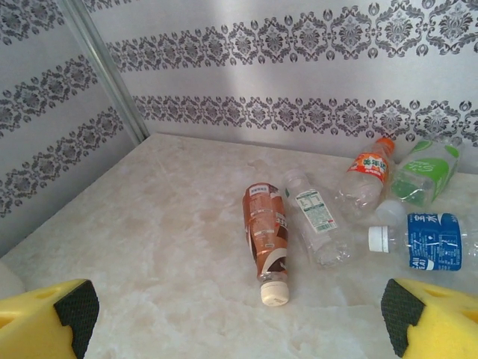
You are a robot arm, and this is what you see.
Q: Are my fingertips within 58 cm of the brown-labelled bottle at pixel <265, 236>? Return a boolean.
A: true
